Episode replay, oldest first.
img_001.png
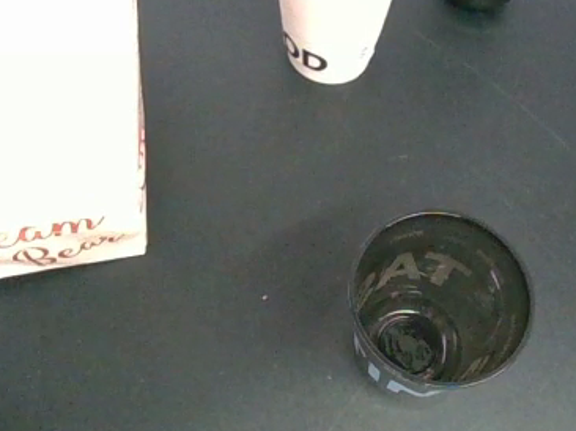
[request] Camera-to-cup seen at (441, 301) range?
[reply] 0.355 m
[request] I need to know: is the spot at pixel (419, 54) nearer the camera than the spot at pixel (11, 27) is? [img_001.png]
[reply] No
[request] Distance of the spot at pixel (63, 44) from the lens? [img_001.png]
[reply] 0.233 m
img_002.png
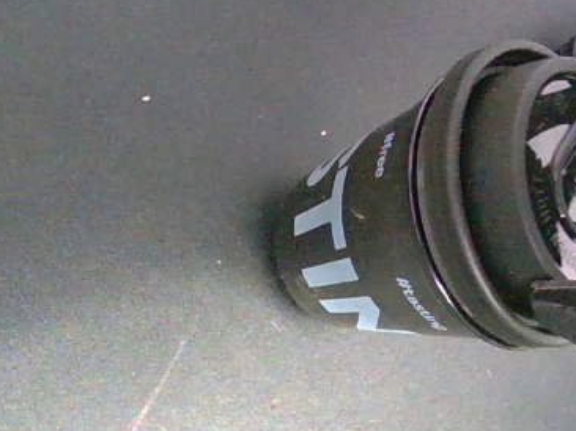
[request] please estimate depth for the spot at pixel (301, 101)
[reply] 0.268 m
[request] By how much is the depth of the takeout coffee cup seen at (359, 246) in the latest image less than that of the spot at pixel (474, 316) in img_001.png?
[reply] 0.144 m
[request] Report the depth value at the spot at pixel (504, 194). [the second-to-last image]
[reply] 0.411 m
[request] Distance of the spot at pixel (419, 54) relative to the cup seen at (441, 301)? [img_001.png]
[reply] 0.204 m
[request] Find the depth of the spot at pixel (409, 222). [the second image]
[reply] 0.162 m
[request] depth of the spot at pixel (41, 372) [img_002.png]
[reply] 0.189 m
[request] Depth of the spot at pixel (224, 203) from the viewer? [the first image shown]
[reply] 0.404 m
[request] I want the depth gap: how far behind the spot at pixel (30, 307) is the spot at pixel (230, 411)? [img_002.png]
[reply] 0.029 m
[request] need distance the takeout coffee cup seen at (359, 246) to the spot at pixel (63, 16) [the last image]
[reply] 0.124 m
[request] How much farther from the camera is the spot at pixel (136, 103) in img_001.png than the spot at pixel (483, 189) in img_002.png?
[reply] 0.122 m
